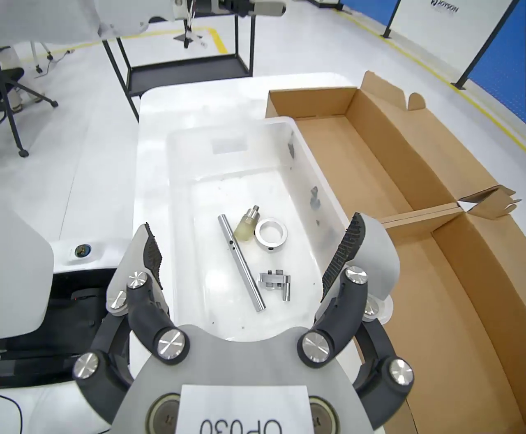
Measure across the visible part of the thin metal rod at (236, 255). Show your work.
True size: about 15.3 cm
Opposite edges: (219, 215), (261, 310)
Size in pixels = sqrt((261 - 219)^2 + (310 - 215)^2) = 104 px
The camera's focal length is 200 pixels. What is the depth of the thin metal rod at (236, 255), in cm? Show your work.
Distance from the camera = focal length * true size / size in pixels = 200 * 15.3 / 104 = 29.4 cm
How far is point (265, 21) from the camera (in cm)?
267.1
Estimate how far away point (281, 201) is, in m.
0.350
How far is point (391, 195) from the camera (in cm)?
36.3
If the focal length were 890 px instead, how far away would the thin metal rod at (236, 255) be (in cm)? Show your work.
Distance from the camera = focal length * true size / size in pixels = 890 * 15.3 / 104 = 130.9 cm
